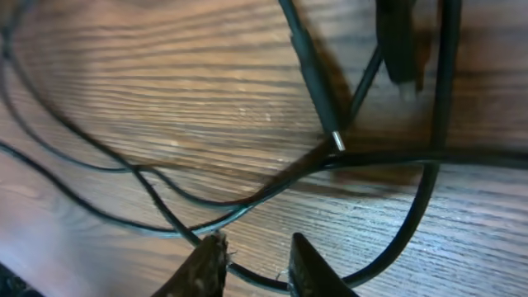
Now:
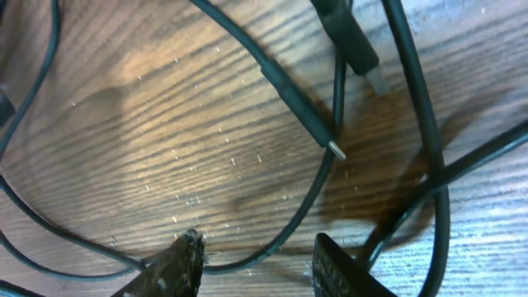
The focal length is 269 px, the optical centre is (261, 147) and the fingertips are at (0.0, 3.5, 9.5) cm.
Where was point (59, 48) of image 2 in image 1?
out of view
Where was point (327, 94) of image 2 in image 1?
[354, 80]
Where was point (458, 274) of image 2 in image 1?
[403, 269]
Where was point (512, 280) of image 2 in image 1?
[445, 287]
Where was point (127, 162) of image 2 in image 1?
[138, 76]
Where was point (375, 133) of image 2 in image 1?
[386, 134]
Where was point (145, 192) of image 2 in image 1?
[150, 110]
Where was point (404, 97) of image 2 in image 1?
[426, 114]
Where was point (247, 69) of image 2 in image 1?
[282, 25]
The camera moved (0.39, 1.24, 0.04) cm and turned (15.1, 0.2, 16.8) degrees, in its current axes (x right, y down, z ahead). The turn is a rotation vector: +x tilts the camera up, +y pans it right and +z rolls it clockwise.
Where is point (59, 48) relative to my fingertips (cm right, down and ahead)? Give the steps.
Same point in image 1: out of view, so can't triangulate
Estimated depth ~ 14.5 cm
Right of the camera = (x - centre x) * depth / focal length = (59 - 261) * 14.5 / 269 = -10.9 cm
Down from the camera = (y - centre y) * depth / focal length = (48 - 147) * 14.5 / 269 = -5.3 cm
Offset = (right, down, depth) - fingertips = (-10.9, -5.3, 14.5) - (0.0, 3.5, 9.5) = (-10.9, -8.8, 5.0) cm
Between the fingers? no
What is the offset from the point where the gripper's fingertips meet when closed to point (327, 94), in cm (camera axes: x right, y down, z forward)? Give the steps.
Same point in image 1: (354, 80)
Lens distortion: small
With the camera's turn undone = (354, 80) rotated by (-15.1, -0.2, -16.8) degrees = (337, 129)
Shift in y = 129 - 94 = 35 px
Pixels from centre = 129 - 147 = -18 px
Depth = (focal length * move down - pixels from centre * move ahead) / shift = (269 * 1.24 - (-18) * 0.04) / 35 = (333.56 - (-0.72)) / 35 = 334.28 / 35 = 9.6 cm
Right of the camera = (x - centre x) * depth / focal length = (327 - 261) * 9.6 / 269 = 2.4 cm
Down from the camera = (y - centre y) * depth / focal length = (94 - 147) * 9.6 / 269 = -1.9 cm
Offset = (right, down, depth) - fingertips = (2.4, -1.9, 9.6) - (0.0, 3.5, 9.5) = (2.4, -5.4, 0.1) cm
Between the fingers? no
